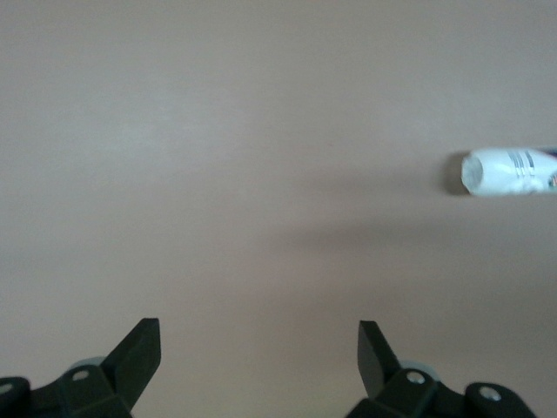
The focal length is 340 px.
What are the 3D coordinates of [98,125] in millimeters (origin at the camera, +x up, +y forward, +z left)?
(138, 534, 291)

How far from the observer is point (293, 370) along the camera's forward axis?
2.063 ft

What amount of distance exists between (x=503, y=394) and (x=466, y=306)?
61.7 cm

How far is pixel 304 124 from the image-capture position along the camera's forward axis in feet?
1.81

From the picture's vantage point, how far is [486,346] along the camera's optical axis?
0.65 m

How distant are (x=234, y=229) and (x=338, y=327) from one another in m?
0.27

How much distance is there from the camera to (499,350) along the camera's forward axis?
64.9 centimetres

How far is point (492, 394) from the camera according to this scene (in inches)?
3.73

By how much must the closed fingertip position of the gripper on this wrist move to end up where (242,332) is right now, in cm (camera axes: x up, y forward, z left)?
(-15.4, 44.5, 6.0)

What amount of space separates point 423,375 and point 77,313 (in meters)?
0.64

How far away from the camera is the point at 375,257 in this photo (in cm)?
60.0

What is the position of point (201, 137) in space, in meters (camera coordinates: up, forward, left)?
(0.123, 0.546, 0.129)

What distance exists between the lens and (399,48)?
541 mm

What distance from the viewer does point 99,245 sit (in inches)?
22.30

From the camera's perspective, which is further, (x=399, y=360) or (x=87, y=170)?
(x=399, y=360)

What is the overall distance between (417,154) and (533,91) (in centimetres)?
22.4

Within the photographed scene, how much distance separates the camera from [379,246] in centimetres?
59.7

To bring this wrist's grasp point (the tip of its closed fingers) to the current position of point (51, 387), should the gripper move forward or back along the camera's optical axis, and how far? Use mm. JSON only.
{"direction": "back", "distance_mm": 59}

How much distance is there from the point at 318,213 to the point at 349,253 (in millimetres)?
91

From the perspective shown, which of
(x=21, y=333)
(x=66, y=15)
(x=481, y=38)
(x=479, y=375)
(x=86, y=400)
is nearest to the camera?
(x=86, y=400)

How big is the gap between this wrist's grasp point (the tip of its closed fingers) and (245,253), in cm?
42.3

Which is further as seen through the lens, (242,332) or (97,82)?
(242,332)

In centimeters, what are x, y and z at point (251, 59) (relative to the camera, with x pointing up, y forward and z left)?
(24.2, 53.0, 4.6)

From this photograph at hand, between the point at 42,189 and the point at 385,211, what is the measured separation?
1.880 feet

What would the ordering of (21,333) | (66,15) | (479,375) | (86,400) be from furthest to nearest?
(479,375) > (21,333) > (66,15) > (86,400)

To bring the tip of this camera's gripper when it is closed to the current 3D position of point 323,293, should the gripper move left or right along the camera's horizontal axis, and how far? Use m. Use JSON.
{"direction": "right", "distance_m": 0.086}
